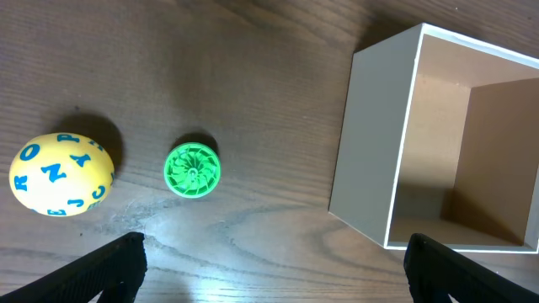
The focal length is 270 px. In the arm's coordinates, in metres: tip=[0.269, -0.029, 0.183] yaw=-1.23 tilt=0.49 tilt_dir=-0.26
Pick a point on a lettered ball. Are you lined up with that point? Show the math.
Lettered ball: at (61, 175)
Spot straight below the gripper: (218, 176)
Offset right in the image ≈ -0.113 m
Offset up in the image ≈ 0.010 m
Image right, in the arm's axes = (cos(yaw), sin(yaw)) = (cos(-1.23), sin(-1.23)) = (0.334, -0.942)
Image up, in the arm's axes = (-sin(yaw), cos(yaw)) = (0.942, 0.334)
Move = offset right × image right + offset up × image up = -0.113 × (0.334, -0.942) + 0.010 × (0.942, 0.334) = (-0.028, 0.110) m
Target = tip + move = (0.269, -0.029) + (-0.028, 0.110) = (0.241, 0.081) m
Length of the move = √((-0.028)² + 0.110²) = 0.114 m
Lined up (within 0.02 m)? 0.114 ≥ 0.02, so no
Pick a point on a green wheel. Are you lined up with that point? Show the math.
Green wheel: at (193, 171)
Spot straight below the gripper: (218, 176)
Offset right in the image ≈ -0.023 m
Offset up in the image ≈ 0.006 m
Image right, in the arm's axes = (cos(yaw), sin(yaw)) = (cos(-1.23), sin(-1.23)) = (0.334, -0.942)
Image up, in the arm's axes = (-sin(yaw), cos(yaw)) = (0.942, 0.334)
Move = offset right × image right + offset up × image up = -0.023 × (0.334, -0.942) + 0.006 × (0.942, 0.334) = (-0.002, 0.024) m
Target = tip + move = (0.269, -0.029) + (-0.002, 0.024) = (0.267, -0.005) m
Length of the move = √((-0.002)² + 0.024²) = 0.024 m
Lined up (within 0.02 m)? 0.024 ≥ 0.02, so no
